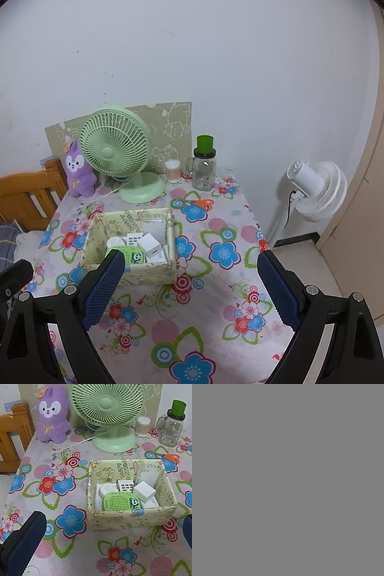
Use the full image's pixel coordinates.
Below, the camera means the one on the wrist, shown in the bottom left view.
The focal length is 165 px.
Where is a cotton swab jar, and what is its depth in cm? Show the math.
Pixel: (143, 426)
Endpoints: (140, 437), (143, 416)
Size in pixels = √((143 - 140)² + (437 - 416)²) = 21 px
Real size ≈ 8.7 cm
Depth = focal length × real size / size in pixels = 165 × 8.7 / 21 = 68.4 cm
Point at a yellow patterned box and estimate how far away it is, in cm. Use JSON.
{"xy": [133, 521], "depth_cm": 35.3}
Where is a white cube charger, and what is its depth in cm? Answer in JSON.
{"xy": [145, 491], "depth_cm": 40.7}
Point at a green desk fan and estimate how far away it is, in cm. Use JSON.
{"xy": [107, 404], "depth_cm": 42.2}
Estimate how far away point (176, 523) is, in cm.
40.9
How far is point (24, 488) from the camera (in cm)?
46.2
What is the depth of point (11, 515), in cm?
39.2
